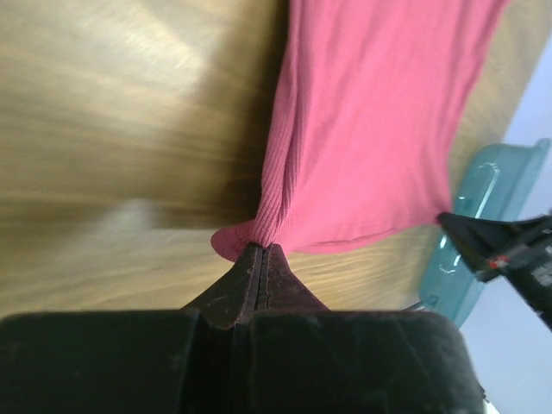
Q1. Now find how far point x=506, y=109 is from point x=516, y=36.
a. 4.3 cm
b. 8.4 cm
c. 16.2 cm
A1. c

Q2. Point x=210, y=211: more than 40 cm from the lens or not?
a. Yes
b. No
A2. b

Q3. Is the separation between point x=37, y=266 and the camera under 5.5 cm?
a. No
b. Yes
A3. a

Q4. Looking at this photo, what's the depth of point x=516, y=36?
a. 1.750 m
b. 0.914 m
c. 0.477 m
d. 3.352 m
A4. c

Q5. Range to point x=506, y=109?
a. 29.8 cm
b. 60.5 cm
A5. b

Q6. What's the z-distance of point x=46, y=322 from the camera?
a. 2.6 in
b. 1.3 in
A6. b

